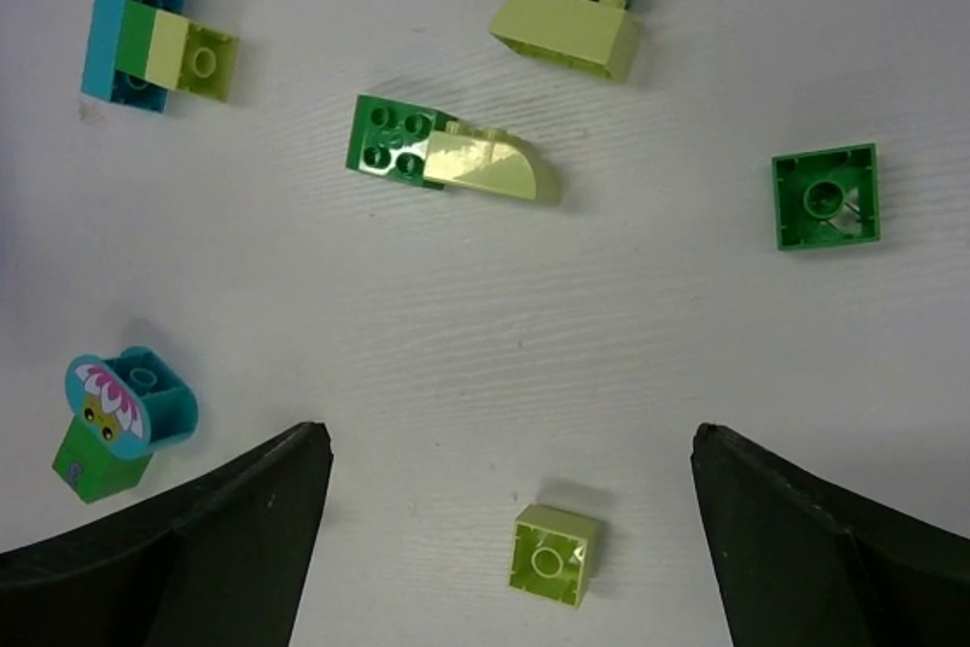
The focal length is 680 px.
Prompt: From the camera's view, does the flat green brick at [825, 198] sit to the right or to the left of the small yellow-green brick at [557, 556]?
A) left
B) right
Response: B)

Prompt: As seen in the frame, should the small yellow-green brick at [557, 556] be carried up or down to reach the flat green brick at [825, 198]?
A) down
B) up
Response: B)

Prompt: Will moving the gripper forward by 5 centimetres overshoot the flat green brick at [825, 198] at the fingertips?
A) No
B) Yes
Response: A)

